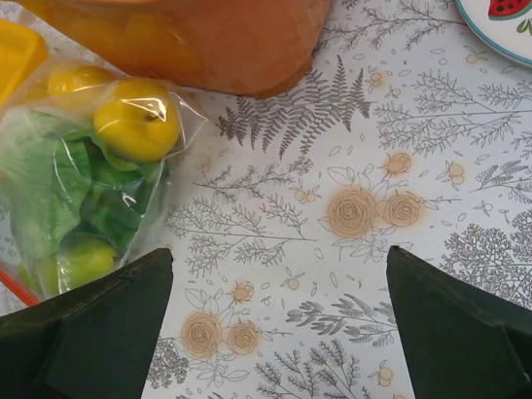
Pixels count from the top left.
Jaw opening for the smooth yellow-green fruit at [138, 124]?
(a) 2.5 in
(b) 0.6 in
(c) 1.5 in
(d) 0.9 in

(a) 2.5 in

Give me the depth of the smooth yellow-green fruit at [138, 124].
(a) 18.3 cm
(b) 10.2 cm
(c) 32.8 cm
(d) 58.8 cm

(c) 32.8 cm

